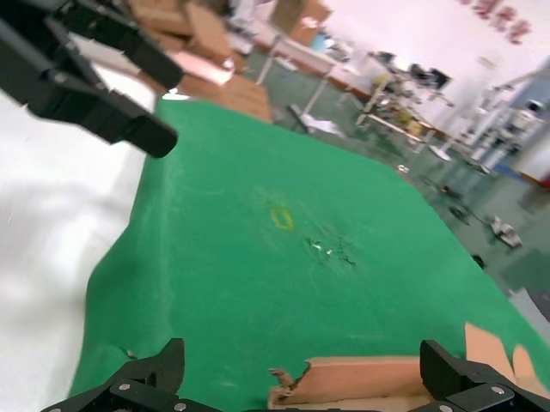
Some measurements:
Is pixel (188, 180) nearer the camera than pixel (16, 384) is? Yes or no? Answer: No.
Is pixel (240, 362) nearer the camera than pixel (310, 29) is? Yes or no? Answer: Yes.
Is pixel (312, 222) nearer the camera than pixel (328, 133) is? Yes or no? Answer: Yes.
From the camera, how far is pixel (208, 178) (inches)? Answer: 18 in.
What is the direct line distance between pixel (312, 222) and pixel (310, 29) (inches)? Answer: 99 in.
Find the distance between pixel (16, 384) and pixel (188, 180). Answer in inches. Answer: 11 in.
